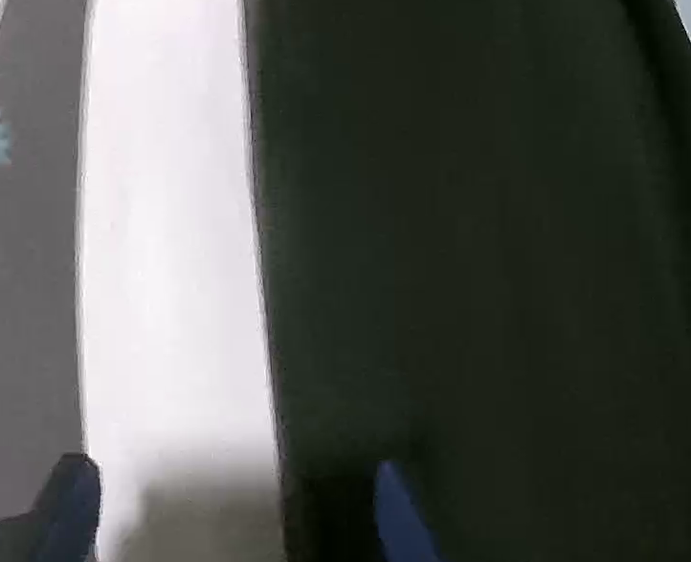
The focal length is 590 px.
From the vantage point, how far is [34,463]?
0.177 metres

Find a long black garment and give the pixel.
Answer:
(506, 217)

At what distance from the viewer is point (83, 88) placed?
0.221m

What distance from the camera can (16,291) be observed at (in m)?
0.192

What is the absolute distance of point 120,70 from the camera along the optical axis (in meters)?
0.229
